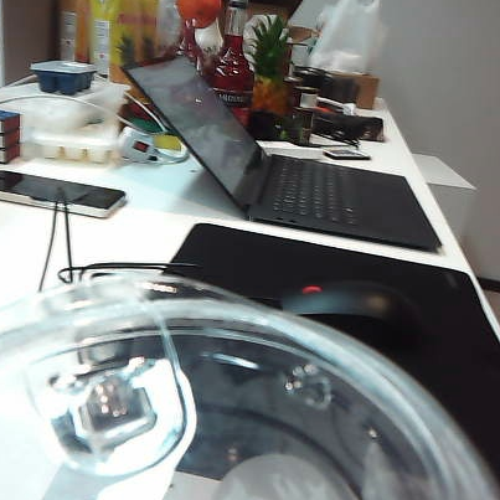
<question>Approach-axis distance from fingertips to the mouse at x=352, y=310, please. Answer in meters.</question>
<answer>That'd be 0.282m.</answer>
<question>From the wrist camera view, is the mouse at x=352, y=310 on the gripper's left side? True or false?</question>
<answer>False.</answer>
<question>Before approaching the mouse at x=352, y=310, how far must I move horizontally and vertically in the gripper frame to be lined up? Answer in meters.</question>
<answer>Go 0.111m to the right and 0.167m down.</answer>
